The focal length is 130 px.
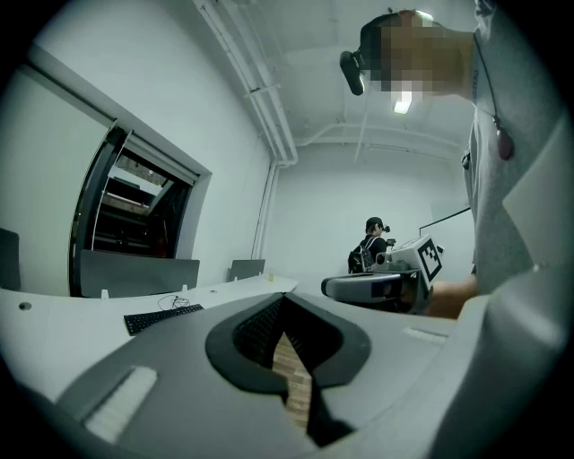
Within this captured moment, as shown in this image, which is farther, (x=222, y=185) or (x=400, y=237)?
(x=400, y=237)

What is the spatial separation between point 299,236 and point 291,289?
0.932m

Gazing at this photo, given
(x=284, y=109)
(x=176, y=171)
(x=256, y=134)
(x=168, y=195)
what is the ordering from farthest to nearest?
(x=284, y=109) > (x=256, y=134) > (x=168, y=195) > (x=176, y=171)

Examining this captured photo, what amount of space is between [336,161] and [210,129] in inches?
88.11

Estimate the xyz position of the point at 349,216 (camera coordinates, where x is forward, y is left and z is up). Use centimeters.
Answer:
(213.2, -107.9, 17.2)

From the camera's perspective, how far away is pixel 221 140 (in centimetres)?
115.8

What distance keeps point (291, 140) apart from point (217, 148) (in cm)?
123.4

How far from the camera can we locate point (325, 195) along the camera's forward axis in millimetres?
2307

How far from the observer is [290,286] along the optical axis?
65.72 inches

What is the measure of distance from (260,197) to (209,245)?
1.227 metres

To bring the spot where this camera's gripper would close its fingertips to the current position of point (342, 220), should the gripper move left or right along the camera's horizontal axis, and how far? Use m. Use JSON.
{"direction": "right", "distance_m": 0.947}

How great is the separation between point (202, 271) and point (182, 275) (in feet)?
0.916

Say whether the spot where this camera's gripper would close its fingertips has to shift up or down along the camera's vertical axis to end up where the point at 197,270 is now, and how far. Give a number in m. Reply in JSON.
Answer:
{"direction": "down", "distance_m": 0.303}

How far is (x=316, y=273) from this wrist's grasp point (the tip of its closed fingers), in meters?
2.136

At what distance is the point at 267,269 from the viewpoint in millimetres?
2270

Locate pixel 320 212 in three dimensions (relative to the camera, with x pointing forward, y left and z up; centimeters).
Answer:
(226.6, -61.5, 25.4)

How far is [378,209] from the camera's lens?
2031mm

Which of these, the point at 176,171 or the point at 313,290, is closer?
the point at 176,171

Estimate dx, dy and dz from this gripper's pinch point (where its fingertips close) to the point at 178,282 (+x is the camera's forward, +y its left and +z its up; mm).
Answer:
(683, 781, -355)

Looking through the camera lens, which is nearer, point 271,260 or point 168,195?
point 168,195

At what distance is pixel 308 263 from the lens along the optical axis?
213.4 centimetres

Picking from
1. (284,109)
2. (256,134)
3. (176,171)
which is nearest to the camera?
(176,171)

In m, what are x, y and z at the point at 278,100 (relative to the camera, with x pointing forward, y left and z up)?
(1.247, 0.072, 1.481)

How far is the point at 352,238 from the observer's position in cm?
204.5

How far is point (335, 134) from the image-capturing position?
2275 millimetres

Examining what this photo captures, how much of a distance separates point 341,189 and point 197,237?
7.408ft

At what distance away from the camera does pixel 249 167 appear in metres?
1.747
